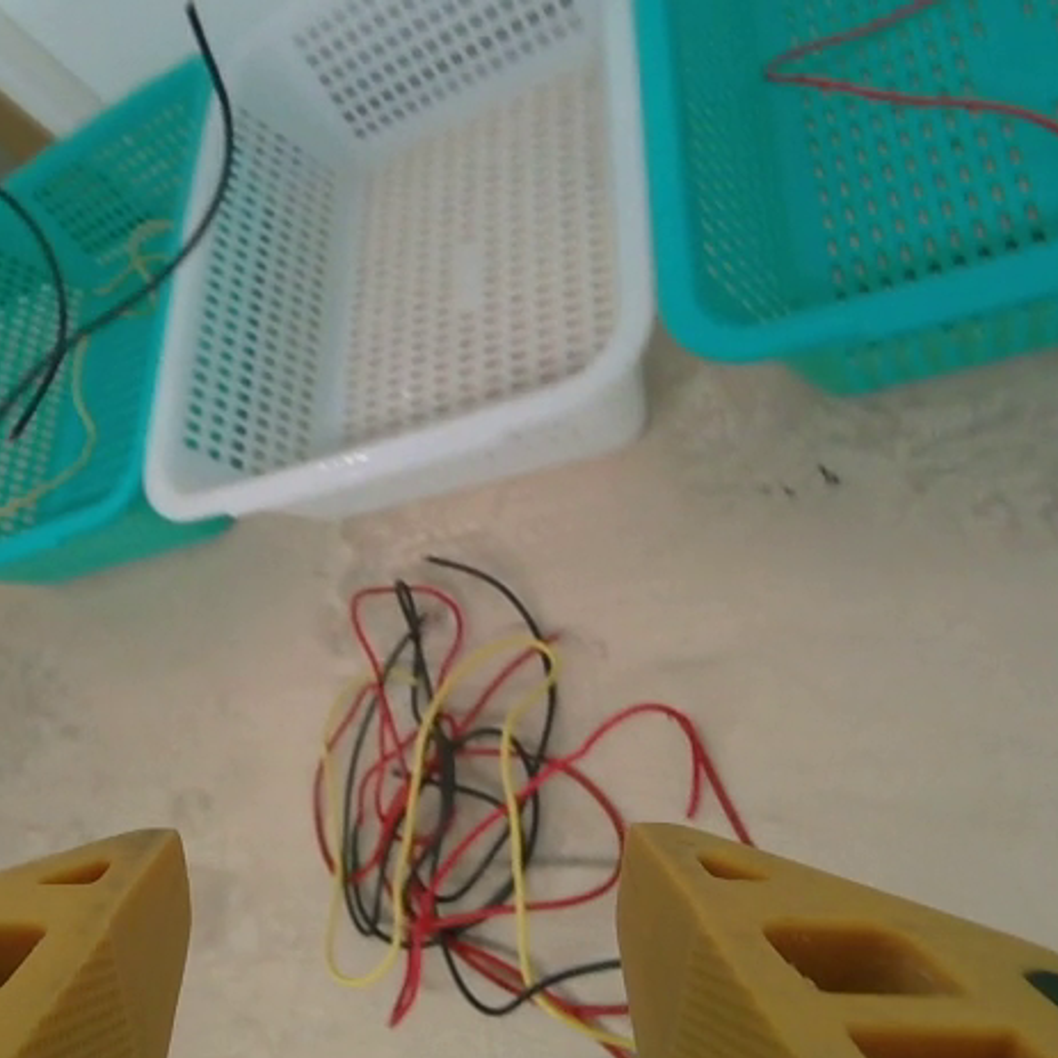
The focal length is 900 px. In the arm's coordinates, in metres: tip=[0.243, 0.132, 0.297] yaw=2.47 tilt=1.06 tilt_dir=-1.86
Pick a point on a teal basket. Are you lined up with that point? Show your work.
Teal basket: pixel (862, 241)
Going straight down, the gripper lands at: (870, 962)
Error right in the image ~ 0.060 m
Error up in the image ~ 0.286 m
Image right, in the arm's axes = (cos(yaw), sin(yaw)) = (cos(2.47), sin(2.47)) = (-0.783, 0.622)
Image up, in the arm's axes = (-sin(yaw), cos(yaw)) = (-0.622, -0.783)
Move = error right * image right + error up * image up = 0.060 * (-0.783, 0.622) + 0.286 * (-0.622, -0.783) = (-0.225, -0.187) m
New position = tip + move = (0.243, 0.132) + (-0.225, -0.187) = (0.018, -0.055) m
Length of the move = sqrt((-0.225)**2 + (-0.187)**2) = 0.293 m
Lined up (within 0.02 m)? 0.293 >= 0.02, so no
